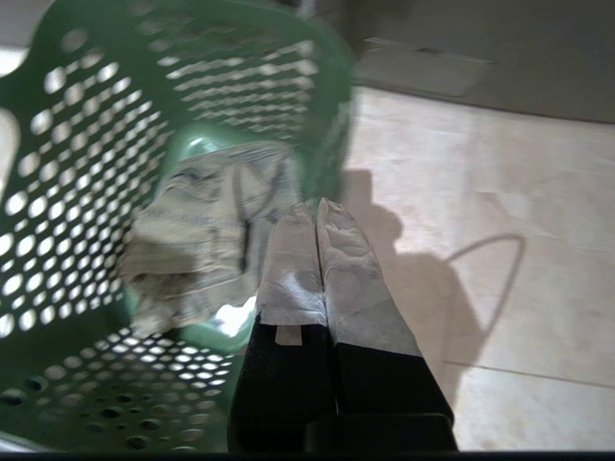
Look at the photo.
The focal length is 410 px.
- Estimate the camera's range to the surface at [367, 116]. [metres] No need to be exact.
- It's 0.65m away.
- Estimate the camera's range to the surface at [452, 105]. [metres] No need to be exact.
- It's 0.65m away.
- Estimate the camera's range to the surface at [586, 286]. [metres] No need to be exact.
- It's 0.64m away.
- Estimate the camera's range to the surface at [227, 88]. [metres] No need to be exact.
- It's 0.49m away.
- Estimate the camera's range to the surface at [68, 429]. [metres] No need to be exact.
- It's 0.34m away.
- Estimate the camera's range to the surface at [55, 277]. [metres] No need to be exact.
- It's 0.43m away.
